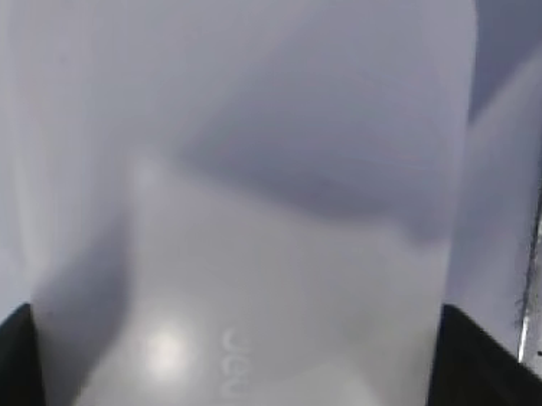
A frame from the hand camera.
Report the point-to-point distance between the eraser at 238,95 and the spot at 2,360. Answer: 47 mm
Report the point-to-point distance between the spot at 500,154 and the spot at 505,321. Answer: 45 mm
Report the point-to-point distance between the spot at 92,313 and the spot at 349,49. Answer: 52 mm
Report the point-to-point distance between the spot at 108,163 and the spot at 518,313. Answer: 123 mm
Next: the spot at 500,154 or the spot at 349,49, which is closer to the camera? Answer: The spot at 349,49
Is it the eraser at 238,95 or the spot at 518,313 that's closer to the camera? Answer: The eraser at 238,95
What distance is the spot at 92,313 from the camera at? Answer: 102 mm
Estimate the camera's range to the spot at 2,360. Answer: 94 mm
